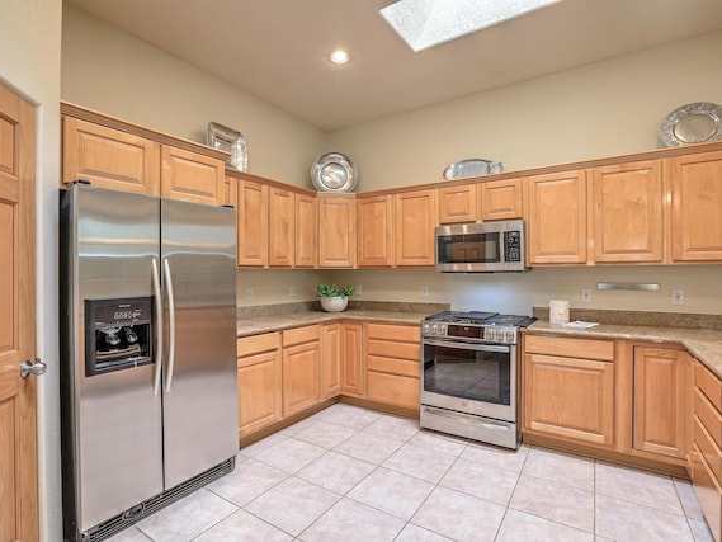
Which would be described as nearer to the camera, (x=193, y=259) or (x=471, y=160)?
(x=193, y=259)

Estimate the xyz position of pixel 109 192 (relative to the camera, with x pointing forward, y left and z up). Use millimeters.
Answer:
(1848, 1239, 388)

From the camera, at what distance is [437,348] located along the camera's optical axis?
124 inches

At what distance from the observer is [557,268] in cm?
330

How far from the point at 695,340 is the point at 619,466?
0.97 meters

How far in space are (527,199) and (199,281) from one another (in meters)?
2.55

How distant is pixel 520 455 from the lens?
109 inches

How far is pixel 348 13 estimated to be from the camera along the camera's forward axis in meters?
2.49

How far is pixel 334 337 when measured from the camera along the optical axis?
145 inches

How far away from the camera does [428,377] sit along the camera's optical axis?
3219 mm

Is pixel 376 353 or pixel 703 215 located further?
pixel 376 353

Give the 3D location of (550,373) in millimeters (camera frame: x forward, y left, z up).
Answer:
(2797, -1370, -747)

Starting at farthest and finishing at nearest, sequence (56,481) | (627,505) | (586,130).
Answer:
1. (586,130)
2. (627,505)
3. (56,481)

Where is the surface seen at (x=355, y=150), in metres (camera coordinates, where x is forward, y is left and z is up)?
(4.42, 0.06, 1.40)

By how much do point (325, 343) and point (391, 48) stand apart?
252 centimetres

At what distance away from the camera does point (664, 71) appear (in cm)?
295

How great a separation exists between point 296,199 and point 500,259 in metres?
1.92

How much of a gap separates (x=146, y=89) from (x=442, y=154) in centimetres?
266

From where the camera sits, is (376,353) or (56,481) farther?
(376,353)

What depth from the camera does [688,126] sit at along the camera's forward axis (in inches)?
112

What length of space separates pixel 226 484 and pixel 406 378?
5.47ft

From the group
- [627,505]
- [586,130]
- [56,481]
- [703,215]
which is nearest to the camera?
[56,481]

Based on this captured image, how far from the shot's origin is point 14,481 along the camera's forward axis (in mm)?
1482
